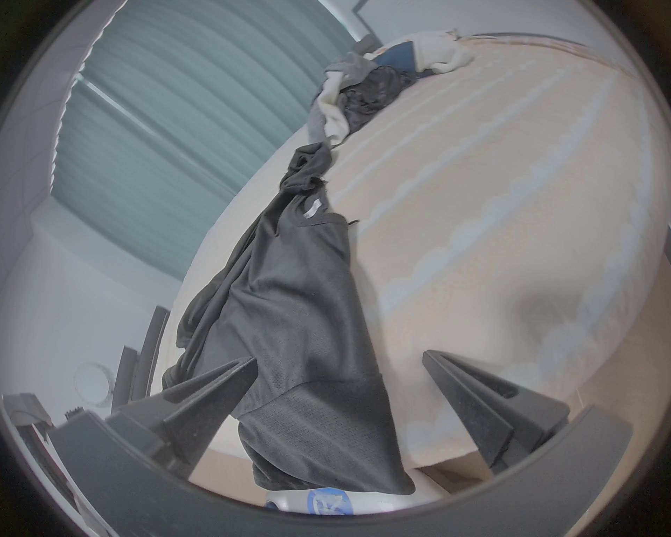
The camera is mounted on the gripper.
- How far is the spot at (376,269) beyond the spot at (416,286) as seen from the camera? In mm, please. Just the number.
= 25
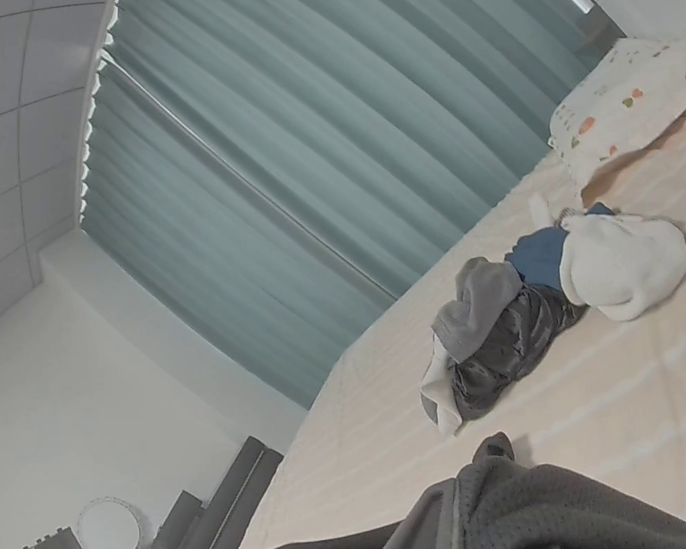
- How far is the spot at (468,343) beyond the spot at (664,452) as seen from the camera? In mm, please. Just the number.
= 276
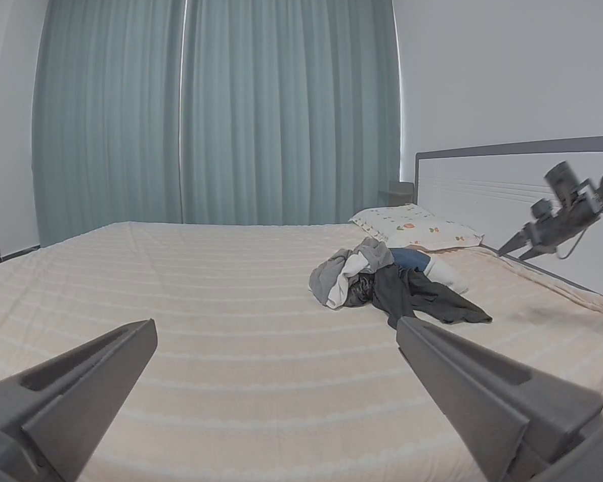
- How far is the spot at (362,76) beyond the spot at (428,268) as seen from the camera? In mm, please. Just the number.
= 1012
